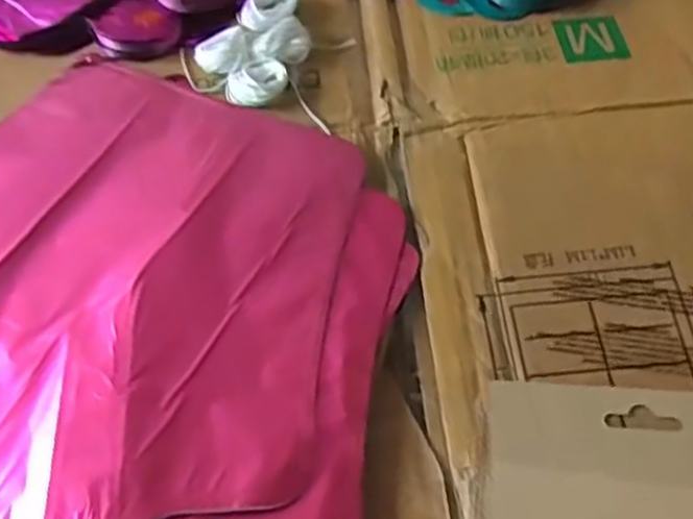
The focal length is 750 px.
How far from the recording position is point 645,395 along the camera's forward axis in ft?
0.93

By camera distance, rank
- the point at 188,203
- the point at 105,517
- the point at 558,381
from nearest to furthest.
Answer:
the point at 105,517, the point at 558,381, the point at 188,203

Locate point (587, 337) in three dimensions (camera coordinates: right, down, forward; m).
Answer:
(0.096, 0.031, 0.297)

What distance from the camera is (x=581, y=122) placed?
352 millimetres

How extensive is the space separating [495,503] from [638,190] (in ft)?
0.50

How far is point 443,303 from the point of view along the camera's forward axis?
30.8 centimetres

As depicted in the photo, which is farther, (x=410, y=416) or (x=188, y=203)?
(x=188, y=203)

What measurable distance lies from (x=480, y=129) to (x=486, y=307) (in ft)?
0.31

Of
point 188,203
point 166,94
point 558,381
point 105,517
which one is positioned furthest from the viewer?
point 166,94

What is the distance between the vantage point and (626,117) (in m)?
0.35

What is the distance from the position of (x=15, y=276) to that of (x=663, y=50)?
0.33 m

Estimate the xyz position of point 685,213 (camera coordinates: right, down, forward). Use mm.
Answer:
(148, -20, 324)

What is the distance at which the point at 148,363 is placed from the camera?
0.940ft

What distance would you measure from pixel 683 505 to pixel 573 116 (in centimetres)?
18.1

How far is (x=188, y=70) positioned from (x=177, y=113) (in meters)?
0.04

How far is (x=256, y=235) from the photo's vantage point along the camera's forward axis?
0.32 m

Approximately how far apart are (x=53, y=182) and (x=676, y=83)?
0.30m

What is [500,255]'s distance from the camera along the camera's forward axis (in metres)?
0.32

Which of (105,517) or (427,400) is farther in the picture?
(427,400)

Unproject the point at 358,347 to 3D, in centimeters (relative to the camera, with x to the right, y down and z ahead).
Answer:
(0.5, 3.5, 29.3)

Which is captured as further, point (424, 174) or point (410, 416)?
point (424, 174)

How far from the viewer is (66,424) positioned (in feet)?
0.90

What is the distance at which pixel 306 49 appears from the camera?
0.39 m
